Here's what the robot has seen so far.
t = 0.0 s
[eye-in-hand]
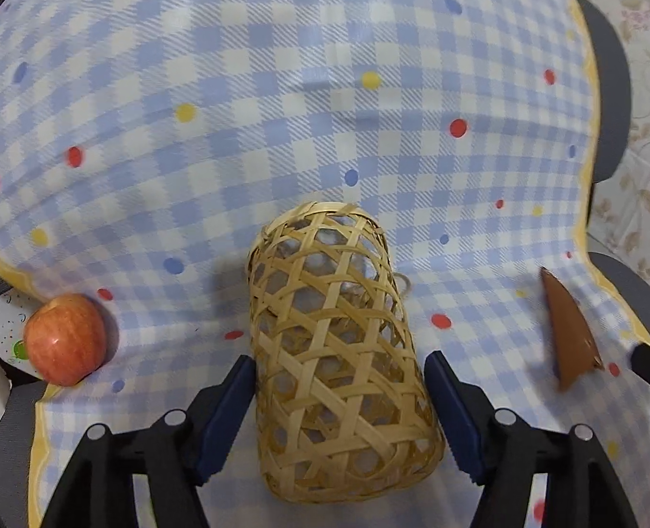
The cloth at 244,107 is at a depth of 14 centimeters.
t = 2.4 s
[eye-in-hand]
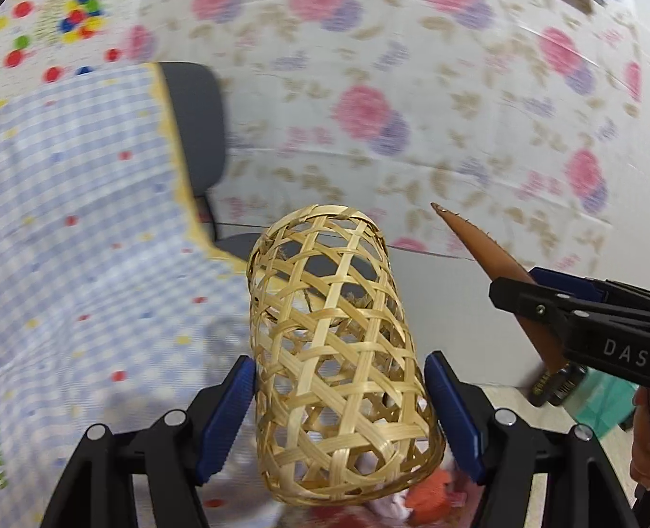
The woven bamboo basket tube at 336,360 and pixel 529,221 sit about 63 centimeters from each other.
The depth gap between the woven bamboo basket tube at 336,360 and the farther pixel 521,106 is 32 centimeters.
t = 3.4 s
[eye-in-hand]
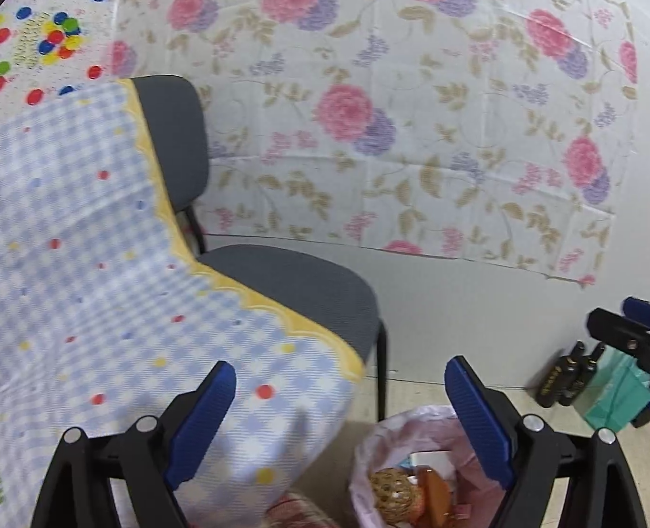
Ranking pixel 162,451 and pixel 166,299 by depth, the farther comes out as pixel 166,299.
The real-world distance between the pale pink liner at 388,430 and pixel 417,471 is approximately 16 centimeters.
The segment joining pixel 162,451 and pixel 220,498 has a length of 16 centimeters.
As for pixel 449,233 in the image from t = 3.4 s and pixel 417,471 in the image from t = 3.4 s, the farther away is pixel 449,233 in the image from t = 3.4 s.
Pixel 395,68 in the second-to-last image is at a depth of 46 centimeters.
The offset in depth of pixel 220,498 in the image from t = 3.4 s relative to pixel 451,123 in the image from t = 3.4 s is -30 centimeters.
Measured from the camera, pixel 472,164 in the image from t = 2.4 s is 51 centimeters away.
